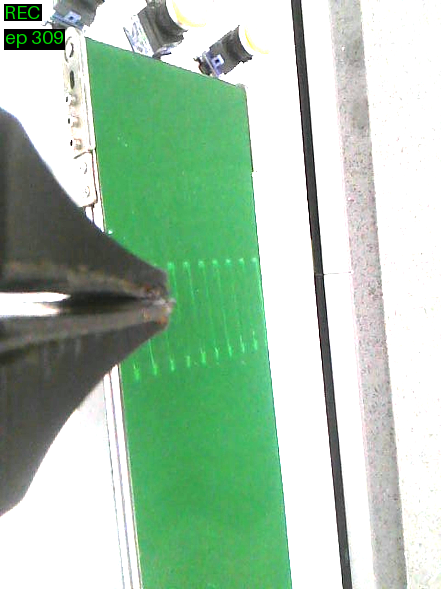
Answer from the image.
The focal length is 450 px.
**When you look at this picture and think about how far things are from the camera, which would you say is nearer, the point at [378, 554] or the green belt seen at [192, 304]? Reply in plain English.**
The closer one is the green belt seen at [192, 304].

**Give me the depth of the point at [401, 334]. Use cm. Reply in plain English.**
Maybe 52.3 centimeters.

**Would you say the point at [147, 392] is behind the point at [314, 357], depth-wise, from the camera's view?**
Nope

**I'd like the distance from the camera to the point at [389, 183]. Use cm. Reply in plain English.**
It's 51.5 centimeters away.

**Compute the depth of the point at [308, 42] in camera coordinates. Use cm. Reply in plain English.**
Maybe 55.6 centimeters.

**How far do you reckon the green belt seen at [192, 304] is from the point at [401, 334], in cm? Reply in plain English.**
It comes to 28.5 centimeters.

